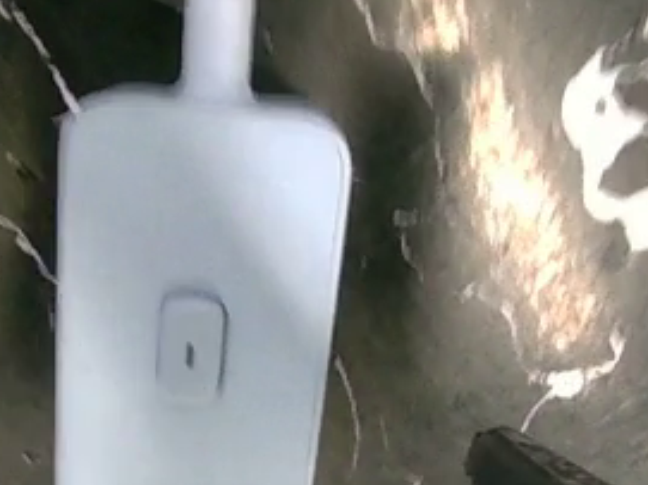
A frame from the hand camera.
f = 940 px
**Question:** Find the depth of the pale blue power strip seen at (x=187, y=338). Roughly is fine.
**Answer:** Looks like 14 centimetres.

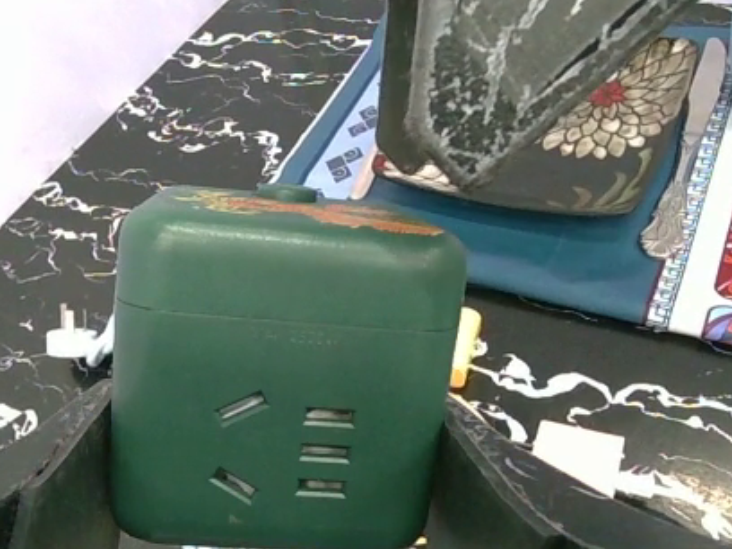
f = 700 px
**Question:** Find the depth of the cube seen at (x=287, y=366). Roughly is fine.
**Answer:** Looks like 11 centimetres.

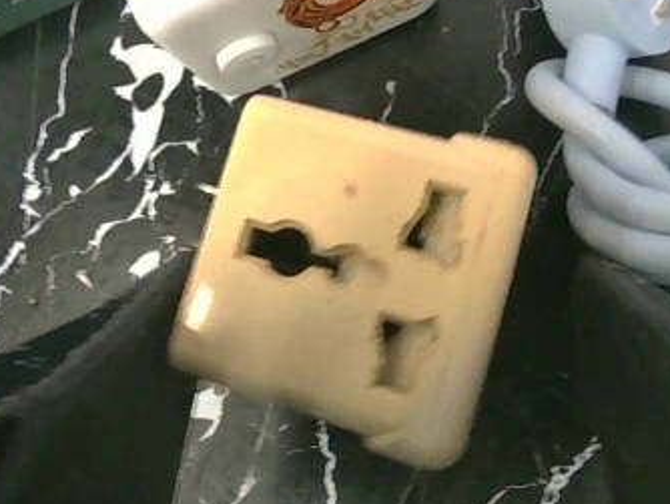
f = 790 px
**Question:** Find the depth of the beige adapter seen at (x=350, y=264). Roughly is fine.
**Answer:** Looks like 12 centimetres.

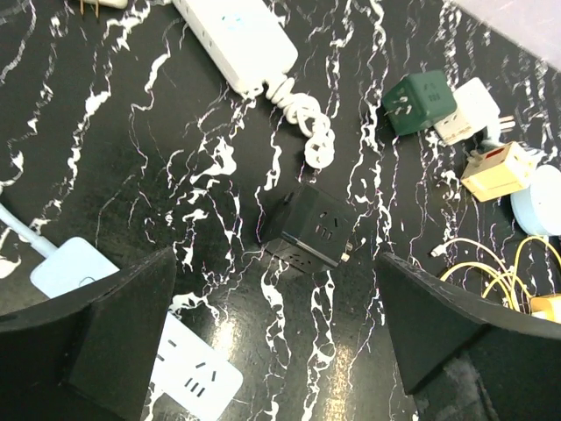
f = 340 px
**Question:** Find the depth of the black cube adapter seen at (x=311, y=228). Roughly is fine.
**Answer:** Looks like 29 centimetres.

